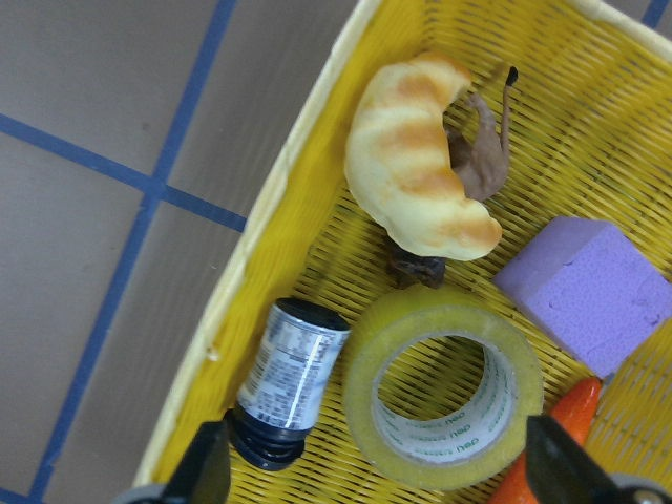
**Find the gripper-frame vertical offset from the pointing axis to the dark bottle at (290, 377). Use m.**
Down by 0.022 metres

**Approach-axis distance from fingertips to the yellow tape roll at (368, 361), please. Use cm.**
Roughly 10.6 centimetres

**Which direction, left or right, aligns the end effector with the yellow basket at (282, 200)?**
Left

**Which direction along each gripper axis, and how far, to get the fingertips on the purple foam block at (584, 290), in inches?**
Right by 4.7 inches / up by 1.0 inches / forward by 4.1 inches

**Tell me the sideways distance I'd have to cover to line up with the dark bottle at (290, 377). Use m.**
Left by 0.038 metres

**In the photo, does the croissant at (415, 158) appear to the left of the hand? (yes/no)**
No

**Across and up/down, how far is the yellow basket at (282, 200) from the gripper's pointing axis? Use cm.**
Left by 3.9 centimetres / up by 7.4 centimetres

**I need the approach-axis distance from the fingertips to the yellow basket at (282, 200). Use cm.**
Roughly 8.9 centimetres

